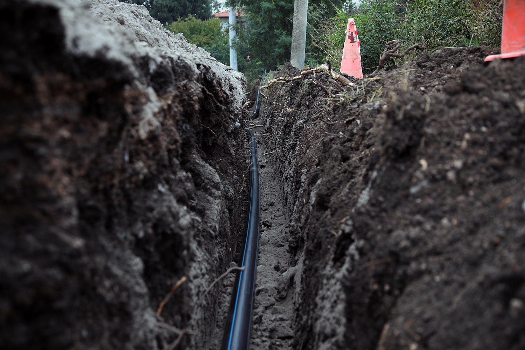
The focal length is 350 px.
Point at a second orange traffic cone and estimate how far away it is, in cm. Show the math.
Pixel: (351, 52)
Edge pixels: (350, 18), (352, 76)
Apparent size = √((352 - 350)² + (76 - 18)²) = 58 px
Actual size ≈ 52.5 cm
Depth = focal length · actual size / apparent size = 350 · 52.5 / 58 = 316.8 cm
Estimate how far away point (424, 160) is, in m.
1.422
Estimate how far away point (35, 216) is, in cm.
112.0
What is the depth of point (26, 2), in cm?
109.7
